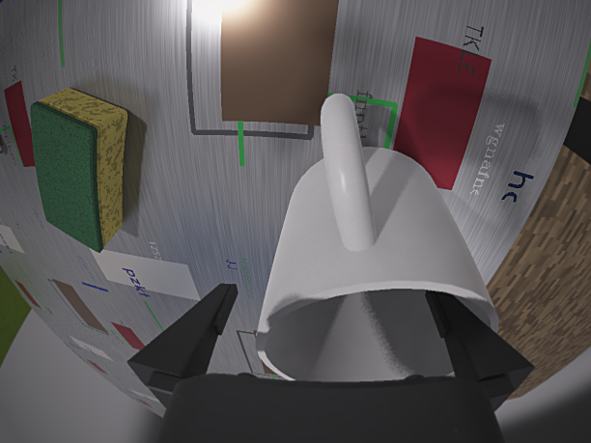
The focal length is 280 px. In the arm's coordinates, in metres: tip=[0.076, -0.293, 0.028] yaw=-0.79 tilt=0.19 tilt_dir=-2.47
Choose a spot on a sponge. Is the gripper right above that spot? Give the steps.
Sponge: pixel (80, 164)
Going straight down, the gripper lands at: (335, 205)
Offset right in the picture ≈ -0.136 m
Offset up in the picture ≈ 0.047 m
Picture right, in the arm's axes = (cos(yaw), sin(yaw)) = (cos(-0.79), sin(-0.79)) = (0.704, -0.710)
Picture up, in the arm's axes = (-sin(yaw), cos(yaw)) = (0.710, 0.704)
Move = offset right · picture right + offset up · picture up = -0.136 · (0.704, -0.710) + 0.047 · (0.710, 0.704) = (-0.062, 0.130) m
New position = tip + move = (0.076, -0.293) + (-0.062, 0.130) = (0.014, -0.163) m
Length of the move = √((-0.062)² + 0.130²) = 0.144 m
Lined up (within 0.02 m)? 0.144 ≥ 0.02, so no
